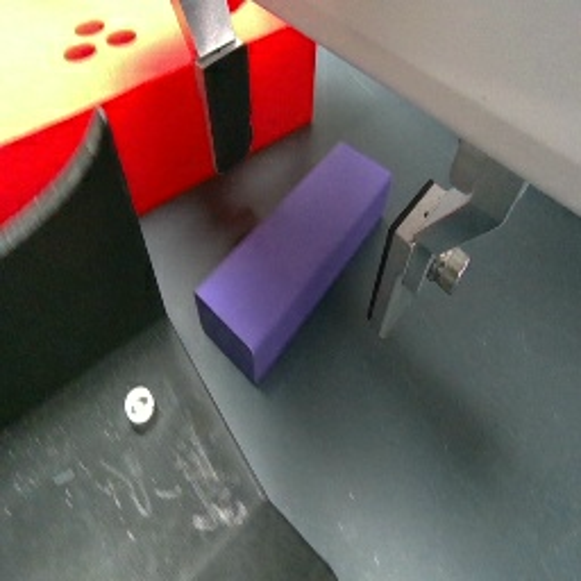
(1) Would you say the dark fixture located at (66, 307) is behind the red board located at (128, 116), depth-wise, from the camera's view? True or false?
Solution: False.
(2) Say the depth of pixel (228, 516). (Unit: centimeters) Leave out the unit.
Solution: 11.2
(3) What distance is pixel (337, 420) from the camera at (centimeters)? Leave out the unit.
Solution: 13.5
(4) camera to pixel (175, 377) distance pls
(Unit: centimeters) Leave out the unit.
Solution: 13.4
(5) I'd like the distance from the camera to pixel (169, 66). (Unit: centimeters) Leave out the unit.
Solution: 16.0
(6) What is the true 3D distance from pixel (175, 377) to pixel (110, 203) (centimeters)? Leave out the unit.
Solution: 5.4
(7) What depth does the camera see pixel (110, 203) at (centimeters)? Leave out the unit.
Solution: 10.8
(8) Kindly provide the distance between pixel (189, 305) and the dark fixture located at (66, 307). (Unit: centimeters) Leave out the unit.
Solution: 5.2
